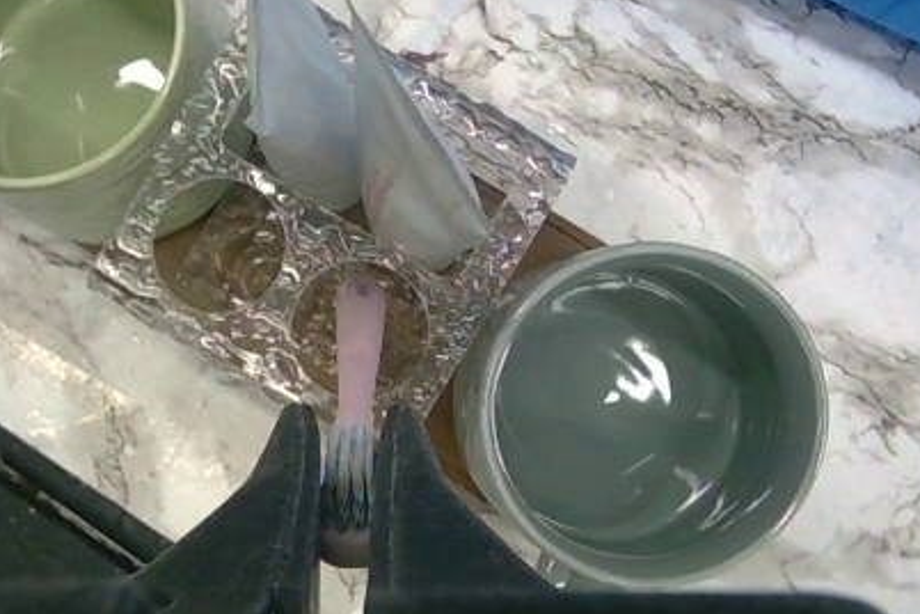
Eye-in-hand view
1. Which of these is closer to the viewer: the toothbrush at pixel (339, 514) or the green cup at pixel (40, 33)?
The toothbrush.
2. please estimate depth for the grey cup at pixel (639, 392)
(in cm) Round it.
The depth is 32 centimeters.
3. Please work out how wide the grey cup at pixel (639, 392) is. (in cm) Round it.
Around 9 centimeters, I'd say.
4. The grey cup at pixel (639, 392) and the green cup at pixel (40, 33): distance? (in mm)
Roughly 249 millimeters in a straight line.
